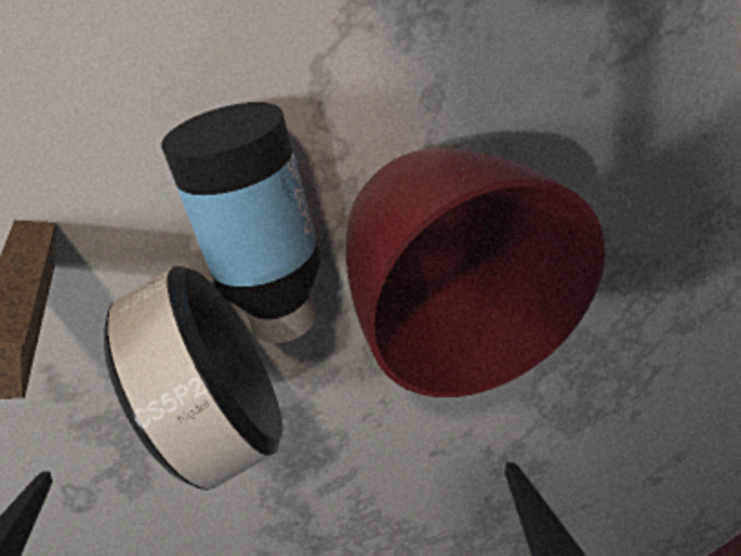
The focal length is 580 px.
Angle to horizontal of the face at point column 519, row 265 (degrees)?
77

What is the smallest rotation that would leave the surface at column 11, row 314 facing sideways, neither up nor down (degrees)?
0

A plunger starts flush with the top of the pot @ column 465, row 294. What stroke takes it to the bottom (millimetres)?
64

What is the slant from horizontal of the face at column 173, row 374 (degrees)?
44

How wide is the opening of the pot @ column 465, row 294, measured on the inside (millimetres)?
97

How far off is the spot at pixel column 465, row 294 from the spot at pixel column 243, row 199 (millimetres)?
140

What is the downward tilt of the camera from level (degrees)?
51

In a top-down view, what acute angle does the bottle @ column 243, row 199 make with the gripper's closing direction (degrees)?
78

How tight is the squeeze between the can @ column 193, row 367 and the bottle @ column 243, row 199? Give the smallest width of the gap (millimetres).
5

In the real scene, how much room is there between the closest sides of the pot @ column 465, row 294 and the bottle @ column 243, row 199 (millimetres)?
12

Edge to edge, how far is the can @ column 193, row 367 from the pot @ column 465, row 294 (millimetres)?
48

